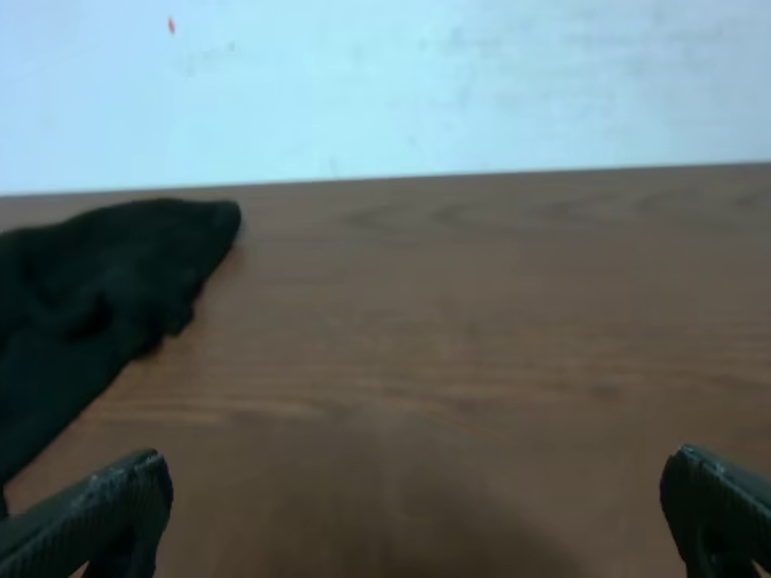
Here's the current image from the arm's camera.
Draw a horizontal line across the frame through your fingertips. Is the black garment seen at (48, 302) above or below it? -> Above
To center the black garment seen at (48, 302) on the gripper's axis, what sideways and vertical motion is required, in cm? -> 25.9 cm to the left; 9.5 cm down
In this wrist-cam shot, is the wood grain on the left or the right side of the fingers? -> Right
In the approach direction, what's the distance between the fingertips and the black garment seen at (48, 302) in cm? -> 25.0 cm
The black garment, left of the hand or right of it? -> Left
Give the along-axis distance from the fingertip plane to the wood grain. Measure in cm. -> 24.7 cm
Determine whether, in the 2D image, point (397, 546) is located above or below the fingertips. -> Below
